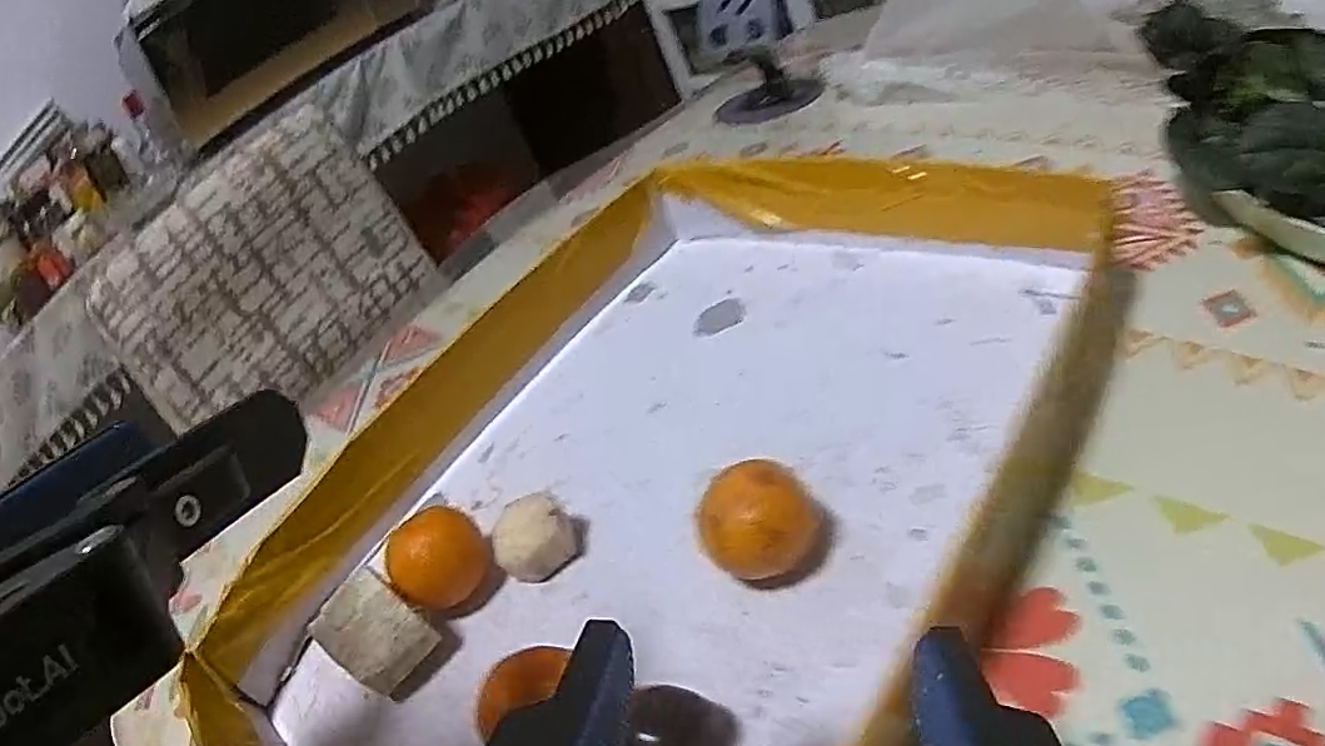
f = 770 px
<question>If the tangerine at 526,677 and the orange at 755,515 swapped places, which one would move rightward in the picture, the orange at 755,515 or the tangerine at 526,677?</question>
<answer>The tangerine</answer>
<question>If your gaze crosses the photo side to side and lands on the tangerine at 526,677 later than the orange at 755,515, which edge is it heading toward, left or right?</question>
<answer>Left</answer>
